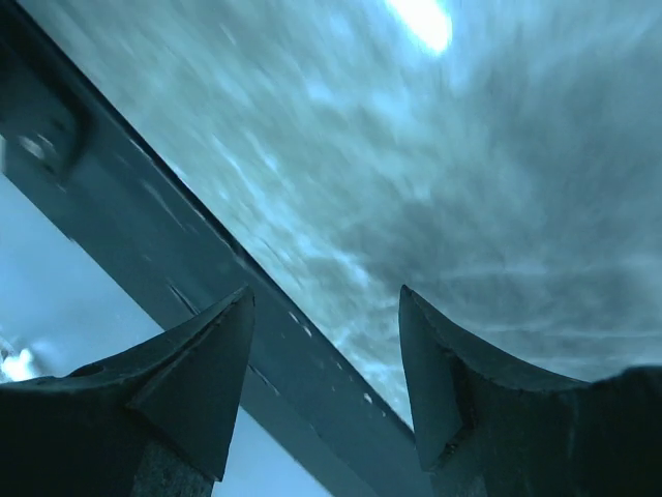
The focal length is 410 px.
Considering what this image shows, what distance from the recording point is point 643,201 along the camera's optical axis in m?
0.12

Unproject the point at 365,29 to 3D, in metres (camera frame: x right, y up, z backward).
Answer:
(0.008, 0.070, -0.130)

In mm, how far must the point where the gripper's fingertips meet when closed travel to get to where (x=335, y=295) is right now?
53

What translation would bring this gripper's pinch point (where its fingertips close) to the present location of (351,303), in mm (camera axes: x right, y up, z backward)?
(11, -10, -50)

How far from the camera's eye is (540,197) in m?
0.13

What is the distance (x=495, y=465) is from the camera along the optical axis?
0.06 metres

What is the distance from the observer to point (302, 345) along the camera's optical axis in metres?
0.23

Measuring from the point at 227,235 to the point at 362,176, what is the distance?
0.09 meters

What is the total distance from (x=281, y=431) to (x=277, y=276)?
5.59 inches

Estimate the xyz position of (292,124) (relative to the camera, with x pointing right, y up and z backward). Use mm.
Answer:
(-19, 48, -161)

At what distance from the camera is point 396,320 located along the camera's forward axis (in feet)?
0.63

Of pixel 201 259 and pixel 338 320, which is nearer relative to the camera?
pixel 338 320

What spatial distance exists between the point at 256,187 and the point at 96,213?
132 mm

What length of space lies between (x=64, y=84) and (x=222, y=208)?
0.10 meters

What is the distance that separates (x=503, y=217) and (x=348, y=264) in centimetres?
7.2

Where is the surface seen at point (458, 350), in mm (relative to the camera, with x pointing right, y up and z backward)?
(26, -22, -87)

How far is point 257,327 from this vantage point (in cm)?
24.1

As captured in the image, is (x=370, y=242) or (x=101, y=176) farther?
(x=101, y=176)

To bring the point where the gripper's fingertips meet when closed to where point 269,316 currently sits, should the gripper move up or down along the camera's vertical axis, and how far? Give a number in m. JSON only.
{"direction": "down", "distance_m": 0.021}

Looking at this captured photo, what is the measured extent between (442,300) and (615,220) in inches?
2.80

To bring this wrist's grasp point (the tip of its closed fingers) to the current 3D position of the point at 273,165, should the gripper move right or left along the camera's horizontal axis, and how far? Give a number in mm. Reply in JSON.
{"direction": "left", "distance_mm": 23}

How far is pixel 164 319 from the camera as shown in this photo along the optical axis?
0.28 meters

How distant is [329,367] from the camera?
0.764ft

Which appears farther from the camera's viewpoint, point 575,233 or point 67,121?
point 67,121

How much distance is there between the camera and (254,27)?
5.78 inches

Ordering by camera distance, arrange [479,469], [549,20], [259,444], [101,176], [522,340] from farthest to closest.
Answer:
[259,444] > [101,176] > [522,340] > [549,20] > [479,469]

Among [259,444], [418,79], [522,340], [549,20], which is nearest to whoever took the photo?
[549,20]
